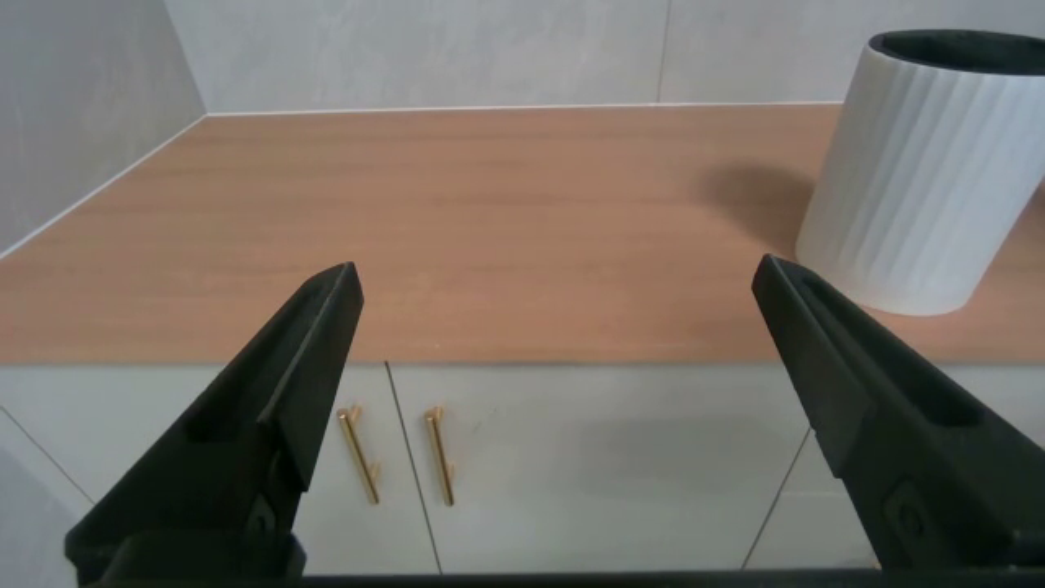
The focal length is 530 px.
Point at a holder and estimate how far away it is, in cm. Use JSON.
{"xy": [939, 164], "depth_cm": 37.5}
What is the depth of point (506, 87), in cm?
88.2
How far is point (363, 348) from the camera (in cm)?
43.6
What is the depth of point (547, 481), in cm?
57.8
